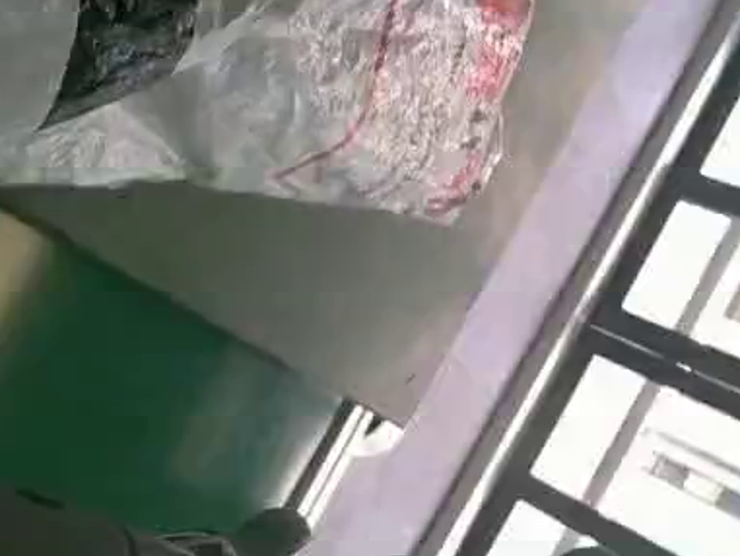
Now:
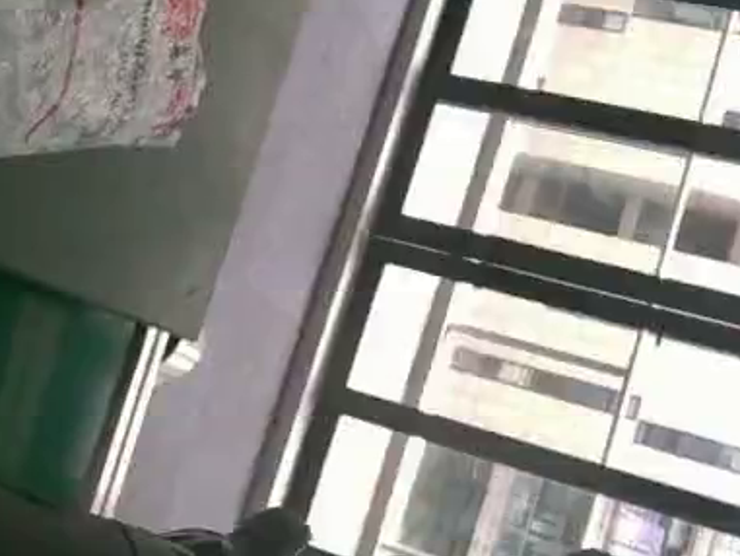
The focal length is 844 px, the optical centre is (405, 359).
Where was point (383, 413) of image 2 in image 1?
[560, 505]
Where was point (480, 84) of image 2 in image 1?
[728, 188]
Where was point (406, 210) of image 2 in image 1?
[626, 305]
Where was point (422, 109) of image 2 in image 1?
[662, 206]
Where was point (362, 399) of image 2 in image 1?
[542, 487]
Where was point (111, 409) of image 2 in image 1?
[304, 477]
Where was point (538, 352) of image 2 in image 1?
[736, 473]
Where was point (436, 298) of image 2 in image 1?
[638, 398]
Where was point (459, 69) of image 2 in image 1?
[708, 169]
